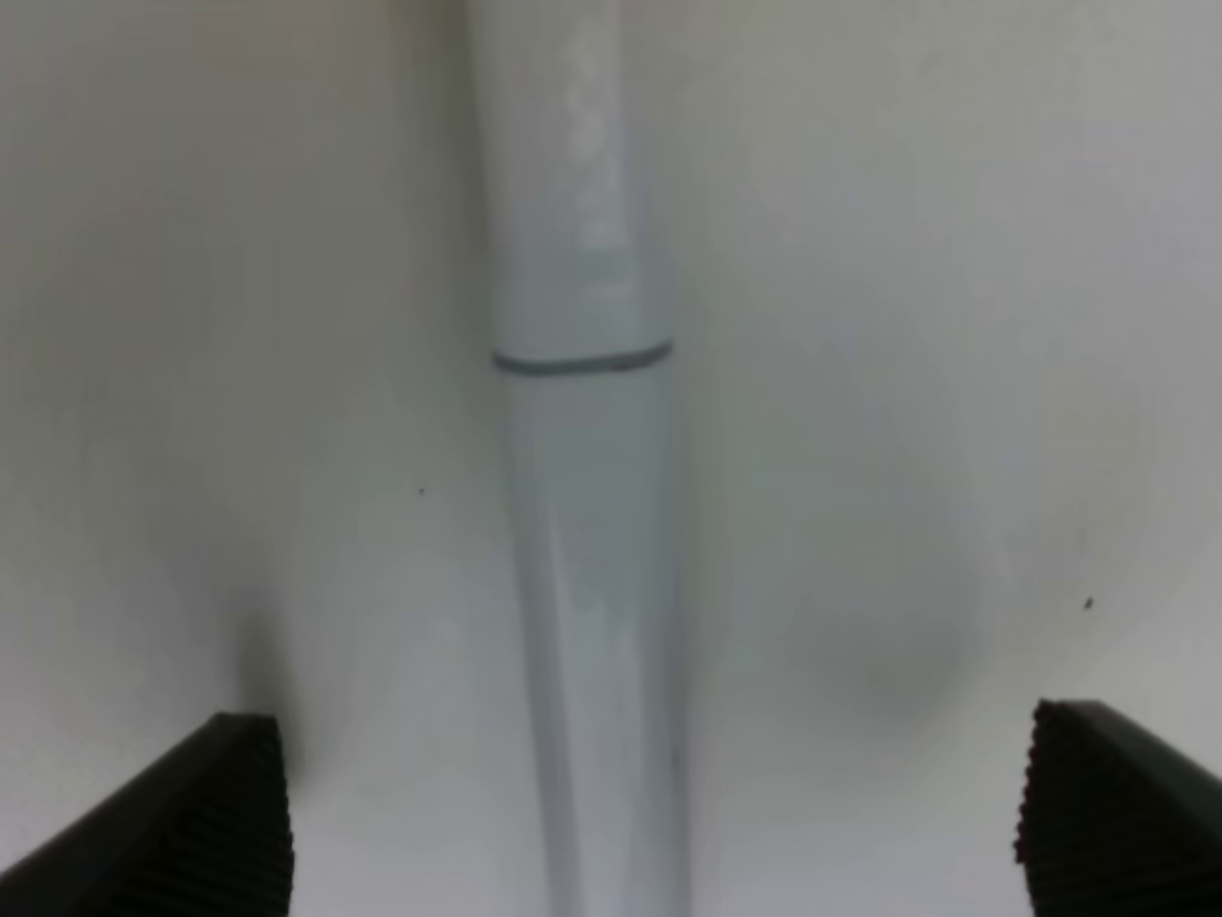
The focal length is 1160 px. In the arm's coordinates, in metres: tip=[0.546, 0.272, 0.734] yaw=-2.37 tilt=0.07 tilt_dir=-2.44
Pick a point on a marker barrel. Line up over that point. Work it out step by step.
Marker barrel: at (583, 478)
Spot straight below the gripper: (652, 745)
Gap right in the picture ≈ -0.007 m
Gap up in the picture ≈ 0.033 m
Picture right, in the arm's axes = (cos(yaw), sin(yaw)) = (cos(-2.37), sin(-2.37)) = (-0.717, -0.697)
Picture up, in the arm's axes = (-sin(yaw), cos(yaw)) = (0.697, -0.717)
Move = gap right * picture right + gap up * picture up = -0.007 * (-0.717, -0.697) + 0.033 * (0.697, -0.717) = (0.028, -0.019) m
Target = tip + move = (0.546, 0.272) + (0.028, -0.019) = (0.574, 0.253) m
Distance to move = sqrt(0.028^2 + (-0.019)^2) = 0.034 m
Lined up to begin with (within 0.02 m)? 0.034 >= 0.02, so no
